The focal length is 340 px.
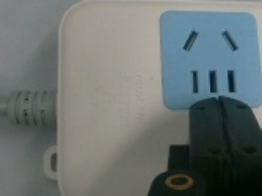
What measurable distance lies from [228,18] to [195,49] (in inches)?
0.67

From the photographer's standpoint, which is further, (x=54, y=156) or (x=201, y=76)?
(x=54, y=156)

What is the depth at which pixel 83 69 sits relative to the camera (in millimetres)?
116

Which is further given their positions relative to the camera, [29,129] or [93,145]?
[29,129]

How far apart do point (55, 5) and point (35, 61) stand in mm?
26

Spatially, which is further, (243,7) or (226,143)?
(243,7)

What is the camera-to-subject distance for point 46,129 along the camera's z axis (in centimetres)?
14.1

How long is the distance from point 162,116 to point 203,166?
39mm

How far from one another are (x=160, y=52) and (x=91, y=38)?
23 millimetres

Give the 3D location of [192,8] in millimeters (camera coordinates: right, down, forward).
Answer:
(22, -32, 119)

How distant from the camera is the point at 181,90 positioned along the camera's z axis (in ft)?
0.371

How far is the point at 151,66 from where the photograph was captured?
0.115m

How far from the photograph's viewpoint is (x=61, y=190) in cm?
11.0

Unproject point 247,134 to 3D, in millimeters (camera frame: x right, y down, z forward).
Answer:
(28, 9, 78)

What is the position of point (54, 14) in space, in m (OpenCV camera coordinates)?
(-0.032, -0.035, 0.152)

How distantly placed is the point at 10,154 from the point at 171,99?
68 millimetres

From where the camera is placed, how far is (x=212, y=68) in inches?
4.49

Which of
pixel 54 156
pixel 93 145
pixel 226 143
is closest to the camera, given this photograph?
pixel 226 143

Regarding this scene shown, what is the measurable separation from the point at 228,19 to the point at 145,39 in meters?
0.030

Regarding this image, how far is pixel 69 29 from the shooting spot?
0.390 feet

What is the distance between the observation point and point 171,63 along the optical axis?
115 mm

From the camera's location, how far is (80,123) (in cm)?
11.2

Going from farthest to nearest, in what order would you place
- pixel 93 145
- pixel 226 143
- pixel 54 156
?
pixel 54 156 > pixel 93 145 > pixel 226 143
